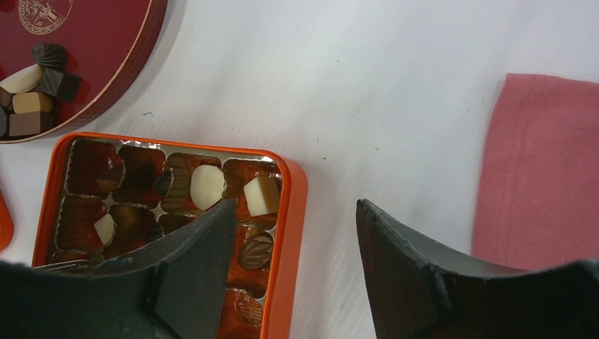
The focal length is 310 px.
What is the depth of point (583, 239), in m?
0.191
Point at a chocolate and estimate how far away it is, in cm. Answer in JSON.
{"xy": [49, 53], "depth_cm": 28.5}
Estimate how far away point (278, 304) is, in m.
0.196
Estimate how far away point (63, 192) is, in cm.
23.0
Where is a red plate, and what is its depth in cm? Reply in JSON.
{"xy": [107, 30], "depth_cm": 28.9}
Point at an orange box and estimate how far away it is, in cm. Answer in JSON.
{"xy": [277, 301], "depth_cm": 19.3}
